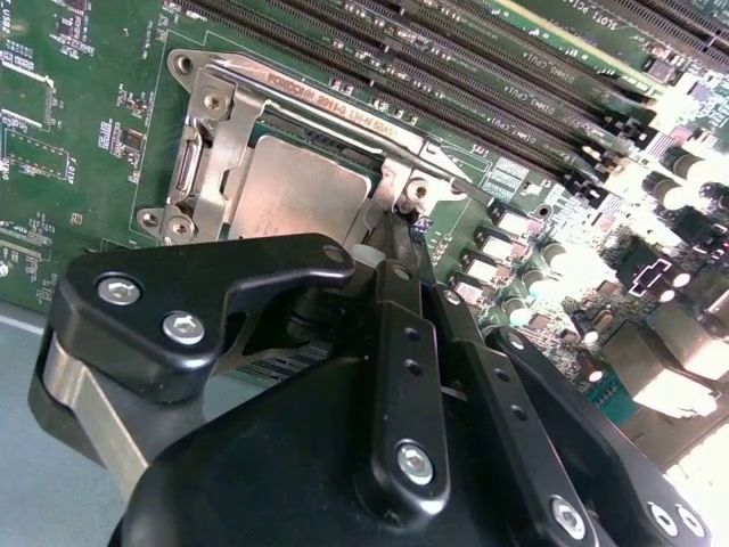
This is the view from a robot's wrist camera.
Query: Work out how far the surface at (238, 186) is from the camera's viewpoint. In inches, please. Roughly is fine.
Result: 6 inches
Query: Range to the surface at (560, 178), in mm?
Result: 144 millimetres
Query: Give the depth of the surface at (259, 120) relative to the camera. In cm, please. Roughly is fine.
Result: 14 centimetres
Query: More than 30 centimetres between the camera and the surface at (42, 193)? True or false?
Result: False
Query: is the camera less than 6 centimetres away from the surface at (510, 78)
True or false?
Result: False
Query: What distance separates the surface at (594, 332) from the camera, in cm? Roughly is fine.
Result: 17 centimetres
